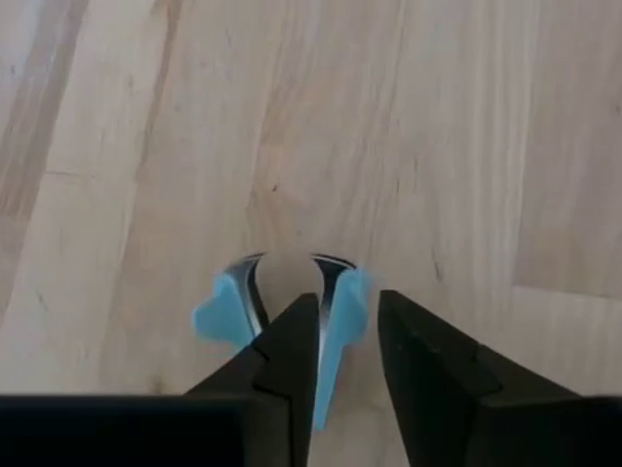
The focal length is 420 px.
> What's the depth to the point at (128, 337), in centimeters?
The camera is 15.7 centimeters from the point at (128, 337).
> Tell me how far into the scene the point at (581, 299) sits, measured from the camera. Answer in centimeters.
Estimated at 13.1 centimeters.
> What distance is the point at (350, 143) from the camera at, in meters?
About 0.155 meters.
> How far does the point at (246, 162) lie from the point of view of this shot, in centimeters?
Estimated at 16.1 centimeters.
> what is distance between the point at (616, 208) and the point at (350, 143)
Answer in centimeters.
Straight line: 8.9 centimeters.
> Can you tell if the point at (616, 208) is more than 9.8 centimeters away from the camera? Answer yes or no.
Yes.
